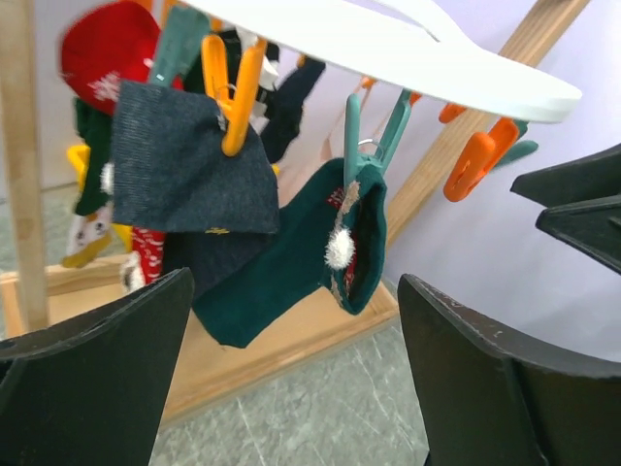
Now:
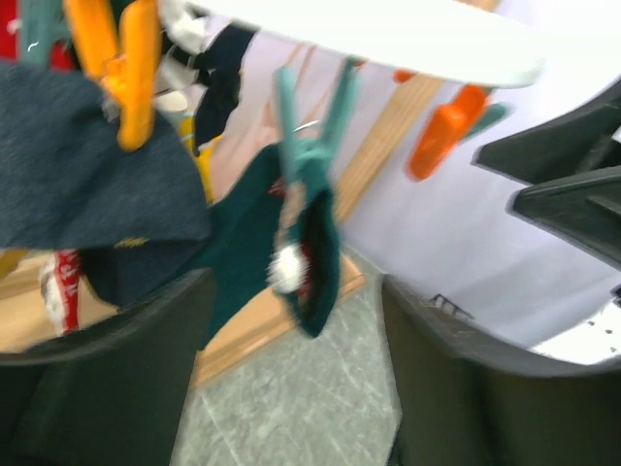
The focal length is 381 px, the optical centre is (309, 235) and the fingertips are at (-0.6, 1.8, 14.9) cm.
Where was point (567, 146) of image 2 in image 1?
[598, 180]
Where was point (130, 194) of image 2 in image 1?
[223, 191]
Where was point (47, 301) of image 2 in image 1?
[129, 288]
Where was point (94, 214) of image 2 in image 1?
[194, 204]
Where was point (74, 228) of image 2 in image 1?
[178, 214]
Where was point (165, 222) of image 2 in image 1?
[246, 217]
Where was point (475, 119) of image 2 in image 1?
[509, 149]
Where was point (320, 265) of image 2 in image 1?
[366, 254]
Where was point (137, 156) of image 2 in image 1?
[232, 162]
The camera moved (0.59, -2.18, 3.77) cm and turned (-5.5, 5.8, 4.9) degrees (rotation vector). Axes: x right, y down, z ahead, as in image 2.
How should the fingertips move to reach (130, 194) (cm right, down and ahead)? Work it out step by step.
In image 1: (223, 191)
Lens distortion: small
Without the rotation = (223, 191) rotated by (5.5, -5.8, -4.9) degrees = (174, 161)
Disparity in x = 174 - 130 = 44 px
Pixels from centre = 174 - 309 = -135 px
Depth = (focal length * move right - pixels from centre * move ahead) / disparity = (381 * 0.59 - (-135) * 3.77) / 44 = (224.79 - (-508.95)) / 44 = 733.74 / 44 = 16.7 cm
Right of the camera = (x - centre x) * depth / focal length = (130 - 309) * 16.7 / 381 = -7.8 cm
Down from the camera = (y - centre y) * depth / focal length = (194 - 235) * 16.7 / 381 = -1.8 cm
Offset = (right, down, depth) - fingertips = (-7.8, -1.8, 16.7) - (-0.6, 1.8, 14.9) = (-7.2, -3.6, 1.8) cm
Is that point where the fingertips would close? no
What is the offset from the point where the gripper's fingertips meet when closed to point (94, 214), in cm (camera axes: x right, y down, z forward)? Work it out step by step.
In image 1: (194, 204)
Lens distortion: small
Without the rotation = (194, 204) rotated by (5.5, -5.8, -4.9) degrees = (145, 177)
Disparity in x = 145 - 94 = 51 px
Pixels from centre = 145 - 309 = -164 px
Depth = (focal length * move right - pixels from centre * move ahead) / disparity = (381 * 0.59 - (-164) * 3.77) / 51 = (224.79 - (-618.28)) / 51 = 843.07 / 51 = 16.5 cm
Right of the camera = (x - centre x) * depth / focal length = (94 - 309) * 16.5 / 381 = -9.3 cm
Down from the camera = (y - centre y) * depth / focal length = (214 - 235) * 16.5 / 381 = -0.9 cm
Offset = (right, down, depth) - fingertips = (-9.3, -0.9, 16.5) - (-0.6, 1.8, 14.9) = (-8.7, -2.7, 1.6) cm
Is that point where the fingertips would close? no
